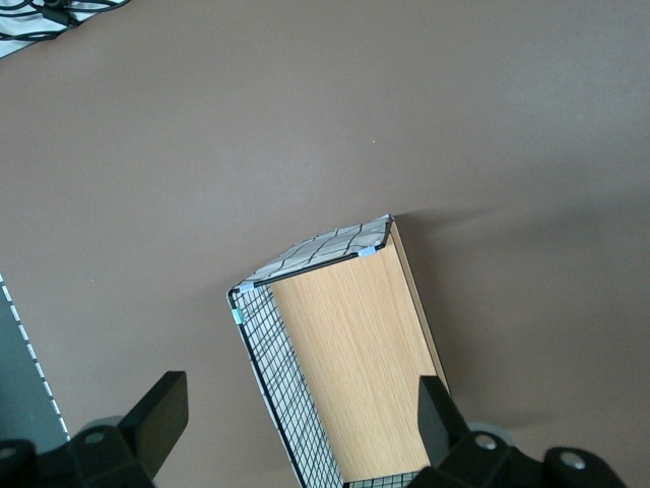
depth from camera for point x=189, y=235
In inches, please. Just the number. 24.8
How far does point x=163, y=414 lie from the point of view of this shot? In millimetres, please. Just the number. 124
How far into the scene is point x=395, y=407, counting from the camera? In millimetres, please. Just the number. 487
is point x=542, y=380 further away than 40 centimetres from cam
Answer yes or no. Yes
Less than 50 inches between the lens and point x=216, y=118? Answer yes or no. Yes
